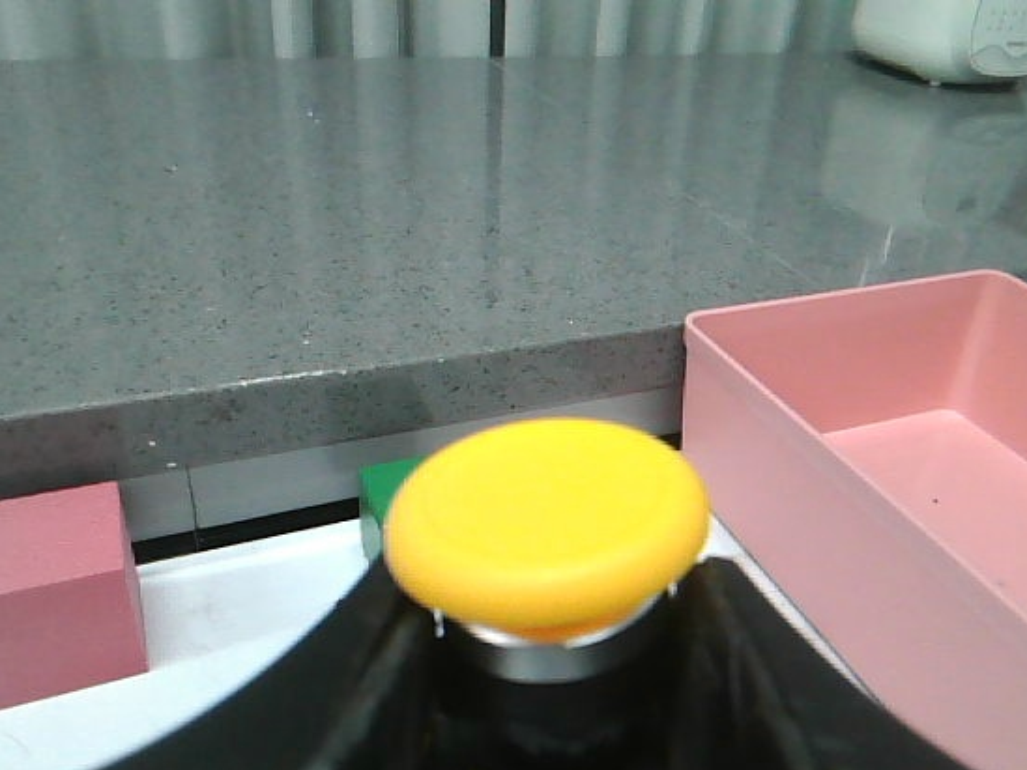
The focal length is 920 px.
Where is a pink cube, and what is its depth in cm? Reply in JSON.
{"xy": [53, 580], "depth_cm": 35.6}
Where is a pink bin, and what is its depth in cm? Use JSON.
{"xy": [934, 453], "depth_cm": 58.3}
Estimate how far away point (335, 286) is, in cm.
51.0
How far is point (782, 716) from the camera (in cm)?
8.1
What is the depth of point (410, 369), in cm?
45.1
